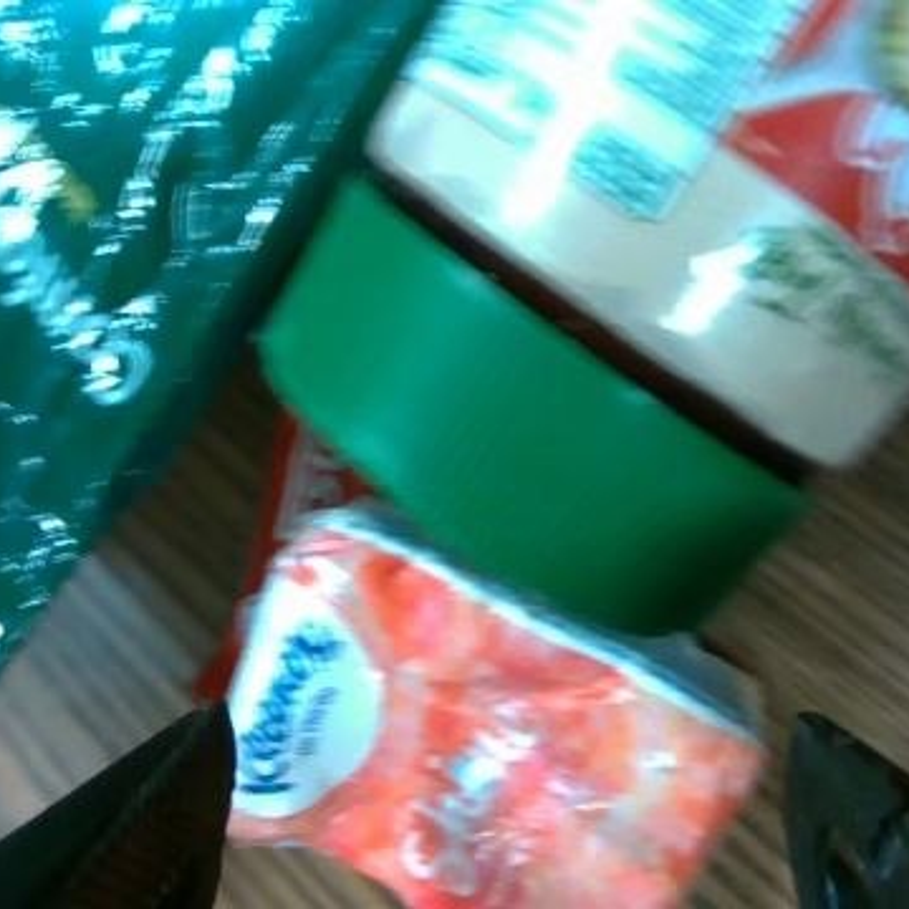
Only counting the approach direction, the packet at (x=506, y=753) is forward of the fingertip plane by 1.6 cm.
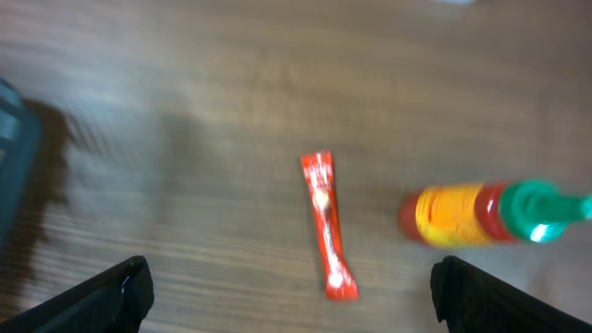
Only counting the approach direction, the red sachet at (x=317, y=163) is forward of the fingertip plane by 22.9 cm.
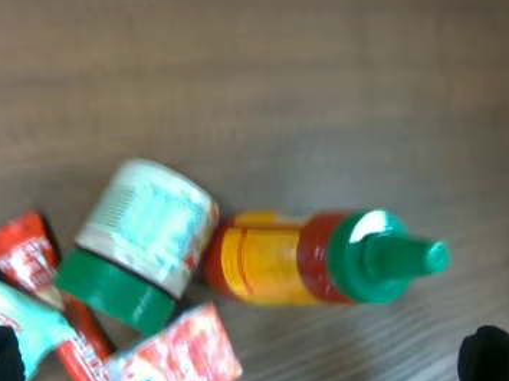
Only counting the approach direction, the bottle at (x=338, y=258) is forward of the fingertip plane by 10.1 cm.
